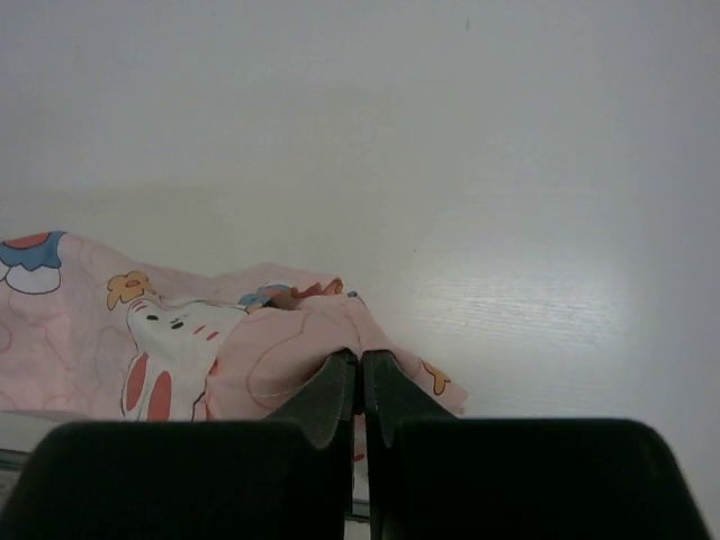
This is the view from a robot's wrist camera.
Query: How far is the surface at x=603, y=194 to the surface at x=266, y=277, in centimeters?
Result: ~33.3cm
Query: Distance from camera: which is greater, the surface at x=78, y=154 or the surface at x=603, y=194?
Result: the surface at x=78, y=154
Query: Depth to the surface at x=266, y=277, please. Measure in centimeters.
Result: ~44.6cm
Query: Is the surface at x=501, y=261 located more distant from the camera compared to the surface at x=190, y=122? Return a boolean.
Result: false
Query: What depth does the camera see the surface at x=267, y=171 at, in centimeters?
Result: ~46.5cm
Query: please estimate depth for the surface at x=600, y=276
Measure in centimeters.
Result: ~41.3cm
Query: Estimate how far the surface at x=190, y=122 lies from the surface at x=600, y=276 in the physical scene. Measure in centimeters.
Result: ~44.8cm
